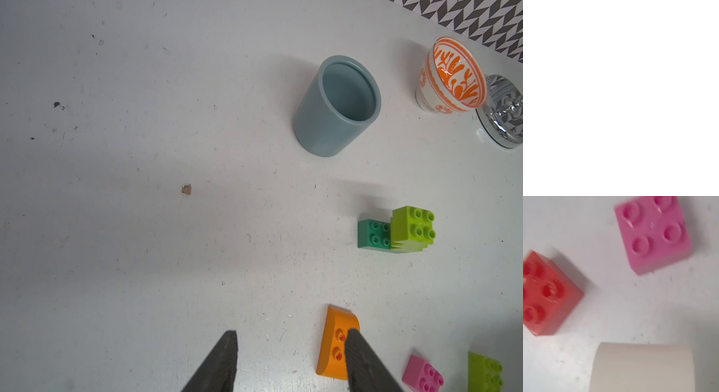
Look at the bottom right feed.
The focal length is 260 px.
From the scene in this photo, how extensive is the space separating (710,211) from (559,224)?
84 millimetres

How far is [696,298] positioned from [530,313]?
8.9cm

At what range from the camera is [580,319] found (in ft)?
0.495

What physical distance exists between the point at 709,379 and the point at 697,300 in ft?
0.128

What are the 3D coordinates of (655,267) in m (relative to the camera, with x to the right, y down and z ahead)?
(0.018, -0.012, 0.140)

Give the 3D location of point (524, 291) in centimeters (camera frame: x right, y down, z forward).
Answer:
(-5.1, 0.0, 14.1)

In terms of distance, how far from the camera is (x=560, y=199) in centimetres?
16.0

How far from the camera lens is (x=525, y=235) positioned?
0.163 meters

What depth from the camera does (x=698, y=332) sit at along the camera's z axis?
0.138 meters

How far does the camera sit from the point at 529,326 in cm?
13.9

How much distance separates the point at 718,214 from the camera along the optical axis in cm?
14.2

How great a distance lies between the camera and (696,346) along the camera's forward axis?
137 mm

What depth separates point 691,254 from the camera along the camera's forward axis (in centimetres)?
14.2

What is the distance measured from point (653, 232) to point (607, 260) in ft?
0.107

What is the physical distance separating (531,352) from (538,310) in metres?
0.033

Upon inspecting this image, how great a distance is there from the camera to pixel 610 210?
15.4 centimetres

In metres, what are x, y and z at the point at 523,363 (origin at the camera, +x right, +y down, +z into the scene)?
(-0.059, 0.040, 0.156)

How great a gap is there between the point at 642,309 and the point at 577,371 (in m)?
0.050
